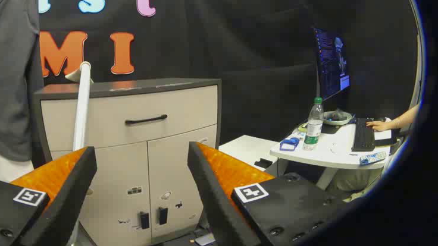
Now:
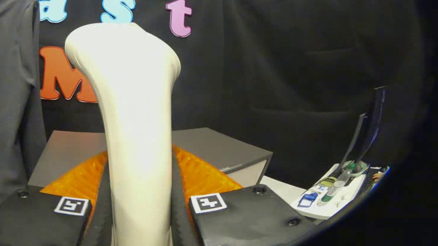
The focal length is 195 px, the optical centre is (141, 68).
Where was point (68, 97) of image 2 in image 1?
[56, 73]
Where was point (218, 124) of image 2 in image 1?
hidden
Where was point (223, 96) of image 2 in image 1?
[193, 66]
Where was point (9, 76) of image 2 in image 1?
[21, 30]
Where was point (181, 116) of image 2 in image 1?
hidden
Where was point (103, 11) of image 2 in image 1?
[80, 0]
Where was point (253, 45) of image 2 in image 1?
[212, 18]
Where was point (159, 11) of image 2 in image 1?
out of view
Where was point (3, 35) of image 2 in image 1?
[16, 7]
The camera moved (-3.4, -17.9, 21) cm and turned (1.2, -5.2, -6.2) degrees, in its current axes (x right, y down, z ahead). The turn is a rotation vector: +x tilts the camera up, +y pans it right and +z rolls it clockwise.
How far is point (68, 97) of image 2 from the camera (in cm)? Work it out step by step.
Match in image 1: (56, 73)
Lens distortion: too large to triangulate
Depth ≈ 103.0 cm
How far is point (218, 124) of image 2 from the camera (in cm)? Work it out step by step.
Match in image 1: hidden, so can't triangulate
Depth ≈ 133.3 cm
